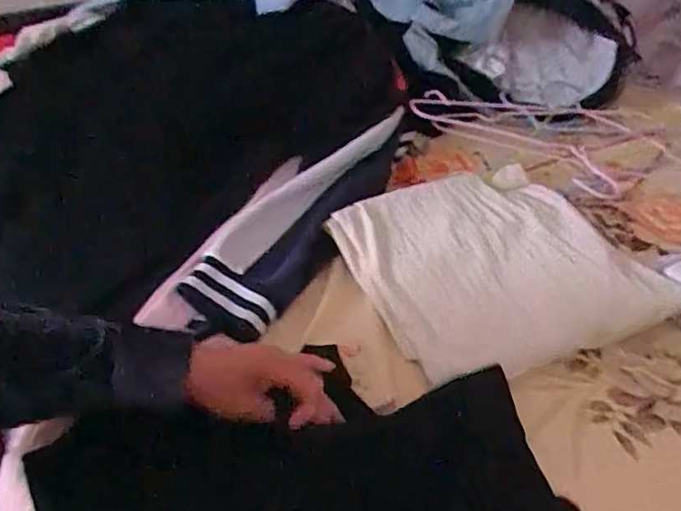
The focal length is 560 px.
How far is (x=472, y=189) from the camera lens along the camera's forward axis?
683mm

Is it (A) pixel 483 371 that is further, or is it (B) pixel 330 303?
(B) pixel 330 303

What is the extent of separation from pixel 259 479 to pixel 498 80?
773 mm

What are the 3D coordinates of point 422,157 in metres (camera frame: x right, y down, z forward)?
(0.120, -0.144, 0.834)

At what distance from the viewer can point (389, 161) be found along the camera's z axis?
2.548 feet

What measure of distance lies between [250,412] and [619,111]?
0.805 meters

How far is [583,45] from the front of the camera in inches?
37.77

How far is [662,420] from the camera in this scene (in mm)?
515

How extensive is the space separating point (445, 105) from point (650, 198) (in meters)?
0.303

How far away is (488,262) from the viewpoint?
0.600m

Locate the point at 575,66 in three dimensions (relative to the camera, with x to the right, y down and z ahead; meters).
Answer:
(0.392, -0.316, 0.969)

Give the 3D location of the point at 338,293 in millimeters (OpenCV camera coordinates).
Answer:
(-2, 38, 563)

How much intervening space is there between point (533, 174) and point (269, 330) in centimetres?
47.0

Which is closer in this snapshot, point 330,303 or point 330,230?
point 330,303

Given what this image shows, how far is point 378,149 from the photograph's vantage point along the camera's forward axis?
75.9cm

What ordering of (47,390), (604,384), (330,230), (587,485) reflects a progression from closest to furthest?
1. (47,390)
2. (587,485)
3. (604,384)
4. (330,230)

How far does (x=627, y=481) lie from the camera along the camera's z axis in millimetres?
465

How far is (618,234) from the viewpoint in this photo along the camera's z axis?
0.730 meters

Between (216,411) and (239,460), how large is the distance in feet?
0.145

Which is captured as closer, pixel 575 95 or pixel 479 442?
pixel 479 442

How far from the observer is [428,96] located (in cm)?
82.7

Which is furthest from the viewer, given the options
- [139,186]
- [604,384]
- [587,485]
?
[139,186]

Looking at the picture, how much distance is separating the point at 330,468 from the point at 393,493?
0.171ft
